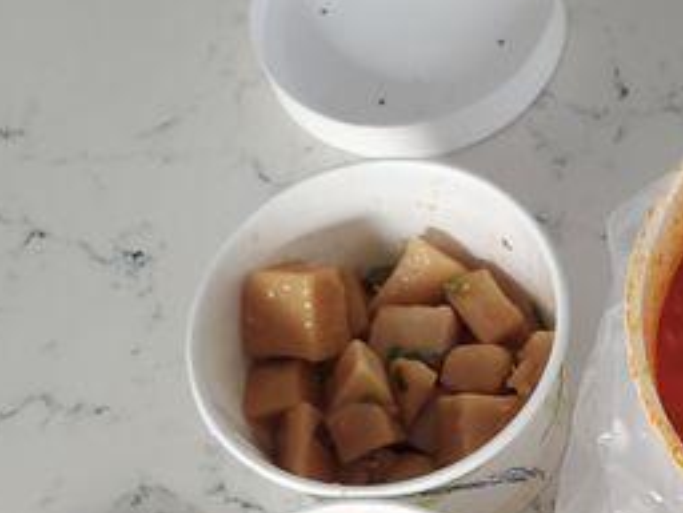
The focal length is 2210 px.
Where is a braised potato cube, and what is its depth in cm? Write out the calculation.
Location: (294, 313)
Edges: (241, 313), (348, 311)
Span in the image = sqrt((348 - 241)**2 + (313 - 311)**2) = 107 px
Real span ~ 3.1 cm
Distance = focal length * real span / span in the image = 2210 * 3.1 / 107 = 64.0 cm
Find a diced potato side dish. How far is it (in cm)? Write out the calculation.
Location: (385, 364)
Edges: (246, 383), (553, 337)
Span in the image = sqrt((553 - 246)**2 + (383 - 337)**2) = 310 px
Real span ~ 9.0 cm
Distance = focal length * real span / span in the image = 2210 * 9.0 / 310 = 64.2 cm
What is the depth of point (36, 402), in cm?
69.1
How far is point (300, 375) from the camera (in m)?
0.645
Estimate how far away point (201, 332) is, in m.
0.636
